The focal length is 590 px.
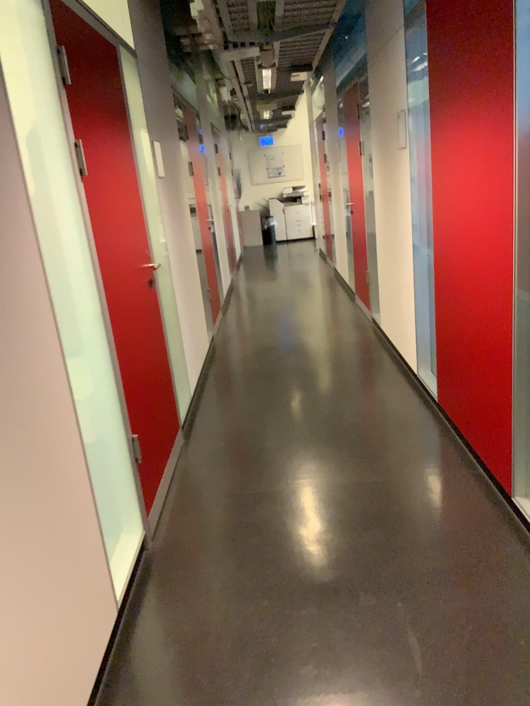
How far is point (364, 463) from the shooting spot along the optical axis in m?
2.97

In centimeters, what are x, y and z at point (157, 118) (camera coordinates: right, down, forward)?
(-65, -139, 361)

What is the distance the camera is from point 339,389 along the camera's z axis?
13.1 ft

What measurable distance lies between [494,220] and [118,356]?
5.18ft

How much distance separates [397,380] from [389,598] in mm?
2130

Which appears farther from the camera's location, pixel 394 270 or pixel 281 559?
pixel 394 270

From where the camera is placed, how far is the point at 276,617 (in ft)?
6.55

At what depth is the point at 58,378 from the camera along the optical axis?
167 centimetres

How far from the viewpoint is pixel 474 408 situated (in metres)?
2.70

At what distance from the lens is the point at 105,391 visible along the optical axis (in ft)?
7.15

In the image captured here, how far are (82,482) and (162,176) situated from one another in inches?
104

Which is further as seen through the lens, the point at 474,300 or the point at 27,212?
the point at 474,300

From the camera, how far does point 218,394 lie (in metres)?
4.13

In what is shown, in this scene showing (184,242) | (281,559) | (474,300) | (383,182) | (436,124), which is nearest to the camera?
(281,559)

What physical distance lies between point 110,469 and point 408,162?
2.55 meters

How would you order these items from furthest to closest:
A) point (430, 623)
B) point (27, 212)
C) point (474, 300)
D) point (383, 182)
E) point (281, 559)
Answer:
point (383, 182)
point (474, 300)
point (281, 559)
point (430, 623)
point (27, 212)

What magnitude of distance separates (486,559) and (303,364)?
255 centimetres

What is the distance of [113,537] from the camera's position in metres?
2.02

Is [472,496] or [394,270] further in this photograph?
[394,270]

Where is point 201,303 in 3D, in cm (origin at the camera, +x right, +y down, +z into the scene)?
(-52, -35, 491)

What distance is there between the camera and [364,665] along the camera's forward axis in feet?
5.81

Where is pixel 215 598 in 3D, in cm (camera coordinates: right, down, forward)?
(-17, 91, 212)

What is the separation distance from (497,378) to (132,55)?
2501 millimetres
